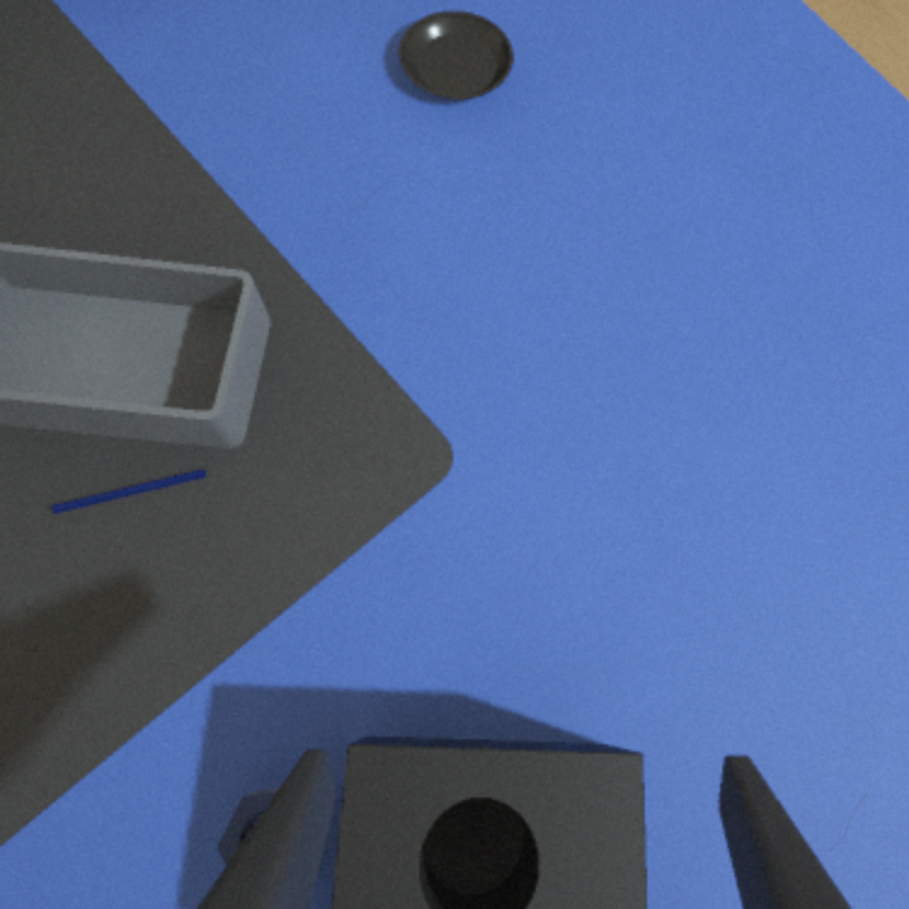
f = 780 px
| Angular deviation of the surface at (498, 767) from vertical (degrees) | 90 |
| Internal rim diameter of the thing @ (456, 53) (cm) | 4.9 |
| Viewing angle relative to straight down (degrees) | 17 |
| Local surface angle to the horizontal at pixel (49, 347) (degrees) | 0 |
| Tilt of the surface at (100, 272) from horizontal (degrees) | 89 |
